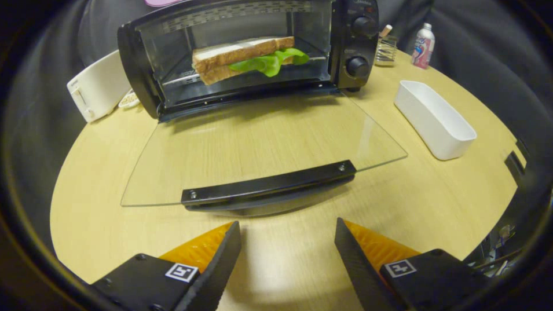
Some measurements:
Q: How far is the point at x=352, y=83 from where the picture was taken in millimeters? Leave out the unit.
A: 256
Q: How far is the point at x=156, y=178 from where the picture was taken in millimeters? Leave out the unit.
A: 205
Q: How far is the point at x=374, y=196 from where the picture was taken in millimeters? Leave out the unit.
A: 174
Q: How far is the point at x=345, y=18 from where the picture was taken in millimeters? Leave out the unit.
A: 167
